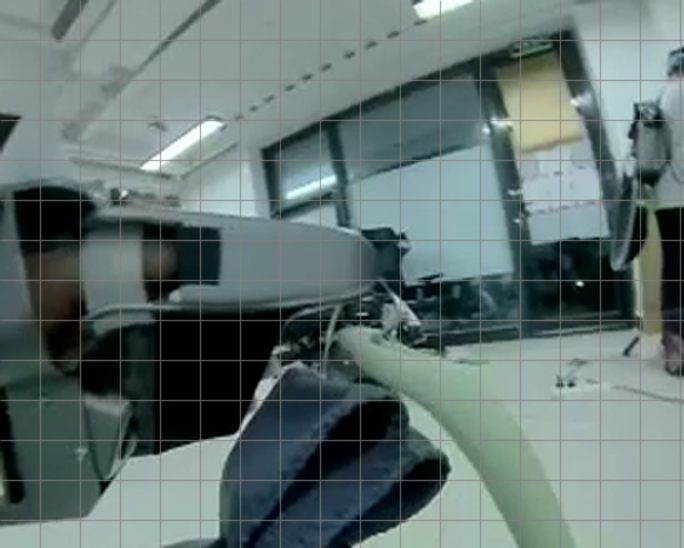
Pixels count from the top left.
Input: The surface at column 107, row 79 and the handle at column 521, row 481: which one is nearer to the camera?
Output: The handle at column 521, row 481.
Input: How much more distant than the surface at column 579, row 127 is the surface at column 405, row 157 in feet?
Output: 2.6 feet.
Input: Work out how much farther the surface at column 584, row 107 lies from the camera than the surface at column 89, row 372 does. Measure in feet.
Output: 9.5 feet.
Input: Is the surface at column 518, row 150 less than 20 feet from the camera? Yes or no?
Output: Yes.
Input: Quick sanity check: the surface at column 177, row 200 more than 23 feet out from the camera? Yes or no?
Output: No.
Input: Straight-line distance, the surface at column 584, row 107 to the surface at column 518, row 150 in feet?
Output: 2.2 feet.
